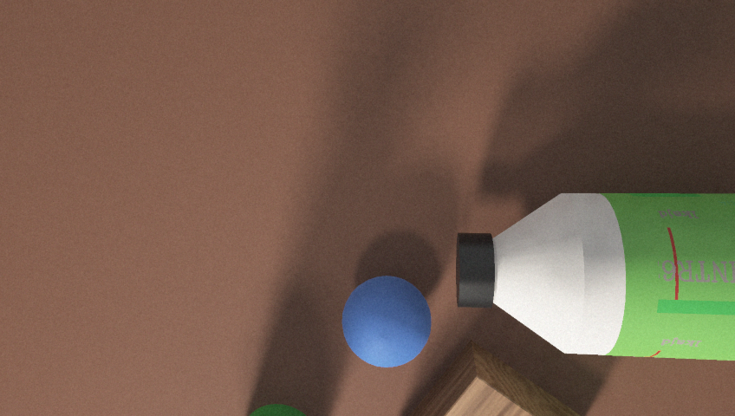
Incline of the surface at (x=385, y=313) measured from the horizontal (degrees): 33
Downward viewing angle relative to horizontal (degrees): 77
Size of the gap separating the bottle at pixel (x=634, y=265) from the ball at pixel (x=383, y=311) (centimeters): 1.4
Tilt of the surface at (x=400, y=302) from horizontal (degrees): 52
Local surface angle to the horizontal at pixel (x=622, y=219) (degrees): 55
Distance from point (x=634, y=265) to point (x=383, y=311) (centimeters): 9.4
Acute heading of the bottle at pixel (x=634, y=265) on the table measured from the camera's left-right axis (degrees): 1
